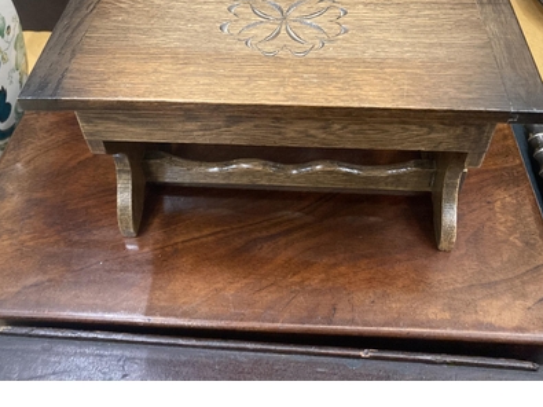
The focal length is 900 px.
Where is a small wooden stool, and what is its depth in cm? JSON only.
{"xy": [289, 72], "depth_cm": 55.1}
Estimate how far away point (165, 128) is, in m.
0.559
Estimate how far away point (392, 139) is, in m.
0.555
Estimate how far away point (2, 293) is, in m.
0.599
